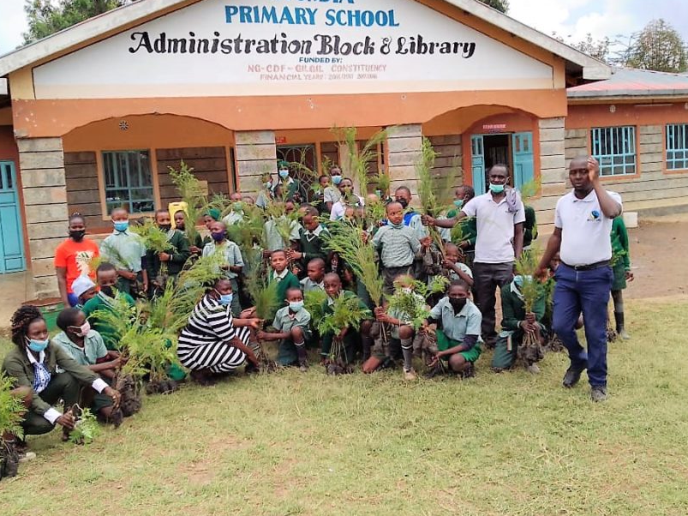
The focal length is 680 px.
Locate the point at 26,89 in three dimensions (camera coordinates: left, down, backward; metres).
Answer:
(4.05, -2.15, -8.56)

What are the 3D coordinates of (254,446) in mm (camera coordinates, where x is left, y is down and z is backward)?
(597, 1258, -4552)

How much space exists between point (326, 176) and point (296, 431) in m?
5.31

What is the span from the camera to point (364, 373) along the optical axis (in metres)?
5.93

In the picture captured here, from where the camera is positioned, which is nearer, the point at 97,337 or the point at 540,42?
the point at 97,337

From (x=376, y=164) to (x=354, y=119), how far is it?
16.3 ft

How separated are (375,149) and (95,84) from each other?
6.61 metres

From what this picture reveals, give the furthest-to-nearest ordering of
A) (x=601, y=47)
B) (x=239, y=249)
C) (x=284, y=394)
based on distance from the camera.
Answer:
(x=601, y=47) → (x=239, y=249) → (x=284, y=394)

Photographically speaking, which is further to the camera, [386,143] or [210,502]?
[386,143]

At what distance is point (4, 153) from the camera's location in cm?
1107

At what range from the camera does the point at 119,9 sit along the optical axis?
856 cm

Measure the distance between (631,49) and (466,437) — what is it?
3493 cm

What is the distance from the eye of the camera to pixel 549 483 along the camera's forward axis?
3830 mm

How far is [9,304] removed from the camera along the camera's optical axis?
9.28 m

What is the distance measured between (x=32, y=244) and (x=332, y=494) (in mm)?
6481

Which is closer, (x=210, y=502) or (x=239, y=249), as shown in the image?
(x=210, y=502)

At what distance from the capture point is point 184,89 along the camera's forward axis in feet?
30.9

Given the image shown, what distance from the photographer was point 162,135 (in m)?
13.0

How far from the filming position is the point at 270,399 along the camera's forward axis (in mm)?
5425

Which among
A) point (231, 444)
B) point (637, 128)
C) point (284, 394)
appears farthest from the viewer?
point (637, 128)

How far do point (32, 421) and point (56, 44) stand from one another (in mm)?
5699

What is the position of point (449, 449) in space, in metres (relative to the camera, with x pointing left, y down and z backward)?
(-0.66, 1.20, -4.32)

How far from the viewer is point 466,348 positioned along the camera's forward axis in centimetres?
557
